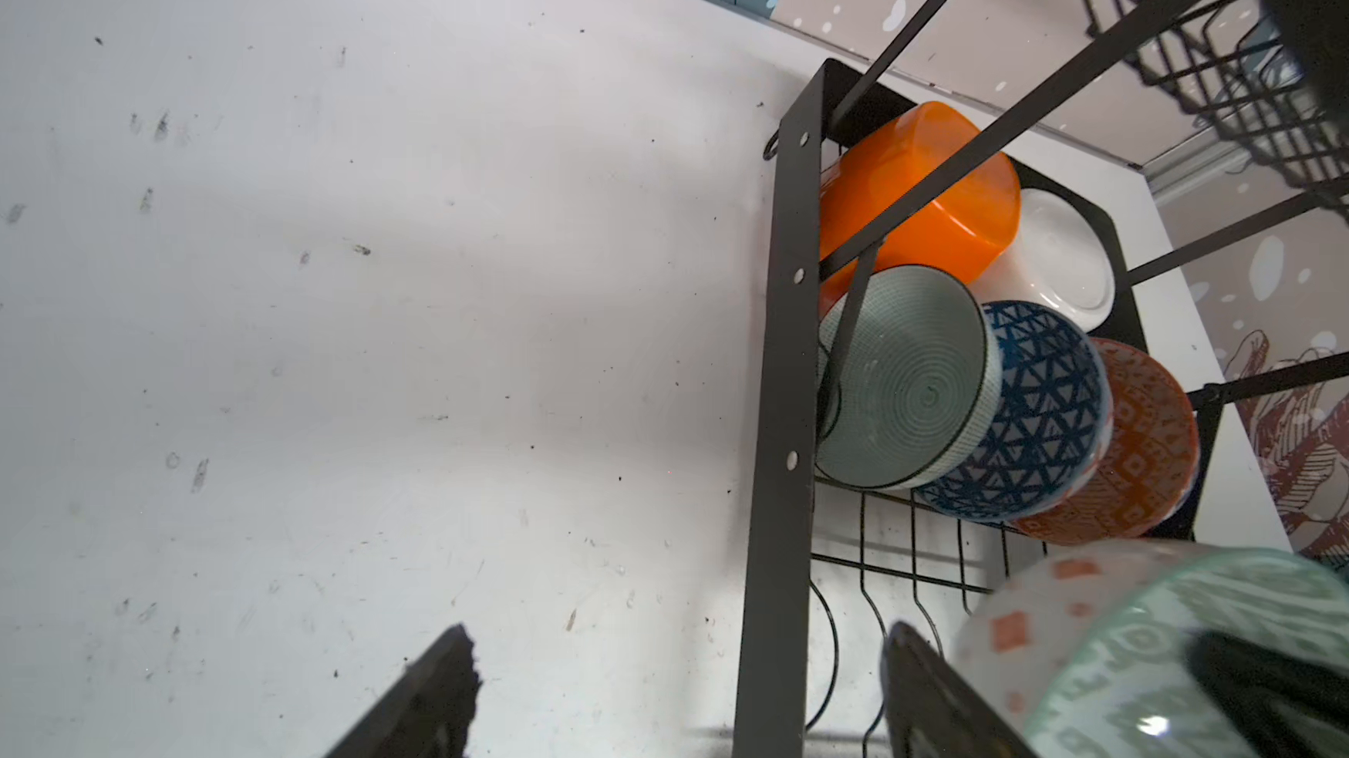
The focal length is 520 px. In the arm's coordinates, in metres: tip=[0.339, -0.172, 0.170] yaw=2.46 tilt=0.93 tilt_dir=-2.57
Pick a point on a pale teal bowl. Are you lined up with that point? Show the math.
Pale teal bowl: at (908, 379)
Where the gripper would land if it went straight down: (531, 614)
Offset right in the picture ≈ 0.165 m
Offset up in the picture ≈ 0.100 m
Picture right, in the arm's axes = (cos(yaw), sin(yaw)) = (cos(2.46), sin(2.46)) = (-0.777, 0.630)
Picture up, in the arm's axes = (-sin(yaw), cos(yaw)) = (-0.630, -0.777)
Move = offset right × picture right + offset up × picture up = 0.165 × (-0.777, 0.630) + 0.100 × (-0.630, -0.777) = (-0.191, 0.026) m
Goal = tip + move = (0.339, -0.172) + (-0.191, 0.026) = (0.148, -0.146) m
Length of the move = √((-0.191)² + 0.026²) = 0.193 m
Lined up (within 0.02 m)? 0.193 ≥ 0.02, so no
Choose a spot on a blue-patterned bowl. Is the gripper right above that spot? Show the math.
Blue-patterned bowl: at (1043, 412)
Where the gripper would land if it went straight down: (531, 614)
Offset right in the picture ≈ 0.226 m
Offset up in the picture ≈ 0.084 m
Picture right, in the arm's axes = (cos(yaw), sin(yaw)) = (cos(2.46), sin(2.46)) = (-0.777, 0.630)
Picture up, in the arm's axes = (-sin(yaw), cos(yaw)) = (-0.630, -0.777)
Move = offset right × picture right + offset up × picture up = 0.226 × (-0.777, 0.630) + 0.084 × (-0.630, -0.777) = (-0.229, 0.077) m
Goal = tip + move = (0.339, -0.172) + (-0.229, 0.077) = (0.110, -0.095) m
Length of the move = √((-0.229)² + 0.077²) = 0.242 m
Lined up (within 0.02 m)? 0.242 ≥ 0.02, so no
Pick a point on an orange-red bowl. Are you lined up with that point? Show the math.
Orange-red bowl: at (1139, 443)
Where the gripper would land if it went straight down: (531, 614)
Offset right in the picture ≈ 0.306 m
Offset up in the picture ≈ 0.077 m
Picture right, in the arm's axes = (cos(yaw), sin(yaw)) = (cos(2.46), sin(2.46)) = (-0.777, 0.630)
Picture up, in the arm's axes = (-sin(yaw), cos(yaw)) = (-0.630, -0.777)
Move = offset right × picture right + offset up × picture up = 0.306 × (-0.777, 0.630) + 0.077 × (-0.630, -0.777) = (-0.286, 0.133) m
Goal = tip + move = (0.339, -0.172) + (-0.286, 0.133) = (0.053, -0.039) m
Length of the move = √((-0.286)² + 0.133²) = 0.315 m
Lined up (within 0.02 m)? 0.315 ≥ 0.02, so no
